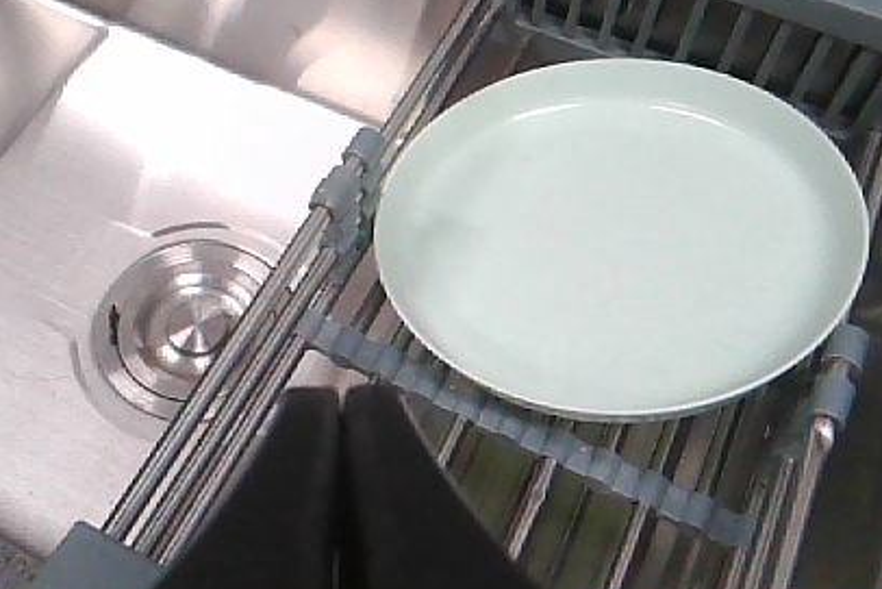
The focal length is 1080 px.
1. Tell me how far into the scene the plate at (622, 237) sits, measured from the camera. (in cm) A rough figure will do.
43
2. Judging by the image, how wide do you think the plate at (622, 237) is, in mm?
179
